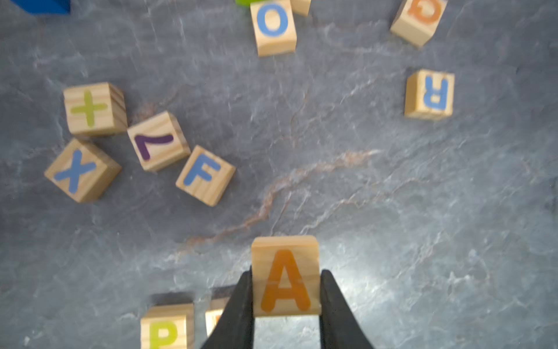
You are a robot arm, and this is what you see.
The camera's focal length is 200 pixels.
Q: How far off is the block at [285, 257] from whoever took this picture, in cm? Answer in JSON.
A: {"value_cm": 8.5}
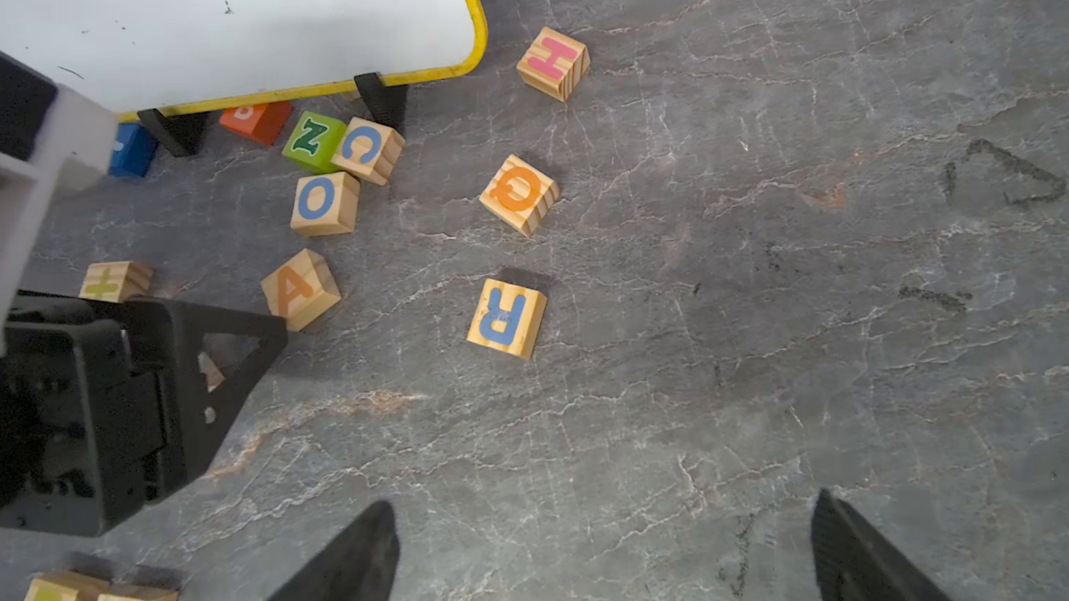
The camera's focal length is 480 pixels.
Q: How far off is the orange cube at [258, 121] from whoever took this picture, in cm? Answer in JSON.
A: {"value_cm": 29.5}
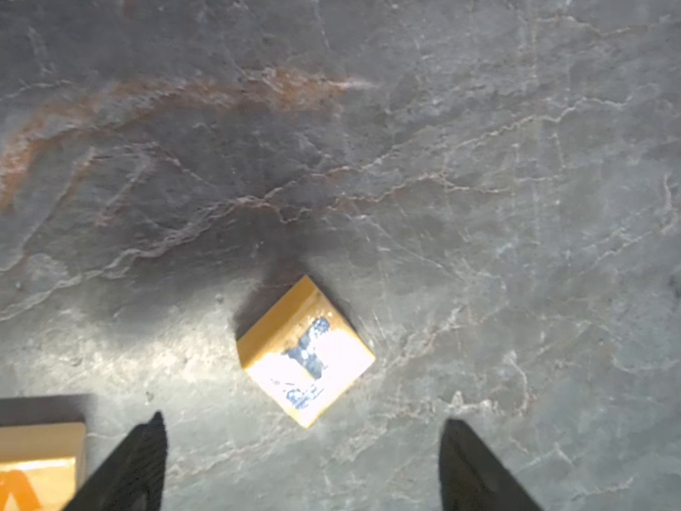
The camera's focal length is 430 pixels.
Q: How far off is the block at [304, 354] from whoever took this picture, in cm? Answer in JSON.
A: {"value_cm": 12.3}
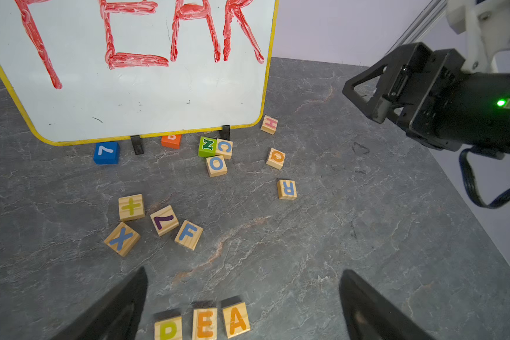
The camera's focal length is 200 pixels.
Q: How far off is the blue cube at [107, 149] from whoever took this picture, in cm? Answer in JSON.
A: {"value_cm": 30.4}
